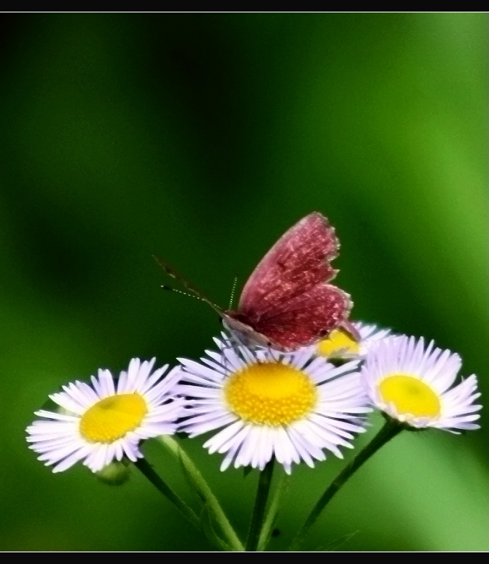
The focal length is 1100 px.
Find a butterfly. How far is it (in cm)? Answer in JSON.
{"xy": [288, 290], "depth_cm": 10.3}
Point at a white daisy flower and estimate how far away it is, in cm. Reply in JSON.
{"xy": [271, 405], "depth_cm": 9.6}
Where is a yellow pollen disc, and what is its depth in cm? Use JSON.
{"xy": [270, 394], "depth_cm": 9.7}
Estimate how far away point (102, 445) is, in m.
0.093
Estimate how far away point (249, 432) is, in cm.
9.3
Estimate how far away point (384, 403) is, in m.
0.092
